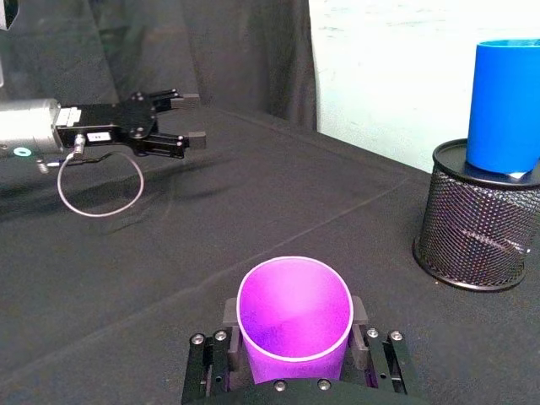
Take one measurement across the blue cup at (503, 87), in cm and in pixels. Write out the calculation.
Actual span ~ 9.3 cm
Opposite edges: (503, 40), (503, 173)
Span in pixels = 173 - 40 = 133 px
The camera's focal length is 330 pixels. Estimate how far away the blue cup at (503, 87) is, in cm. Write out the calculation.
Distance = focal length * actual span / span in pixels = 330 * 9.3 / 133 = 23.1 cm
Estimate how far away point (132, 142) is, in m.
0.344
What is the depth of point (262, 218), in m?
0.379
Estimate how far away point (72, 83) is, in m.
0.682
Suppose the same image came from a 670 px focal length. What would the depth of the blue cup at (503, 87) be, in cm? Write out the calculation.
Distance = focal length * actual span / span in pixels = 670 * 9.3 / 133 = 46.8 cm
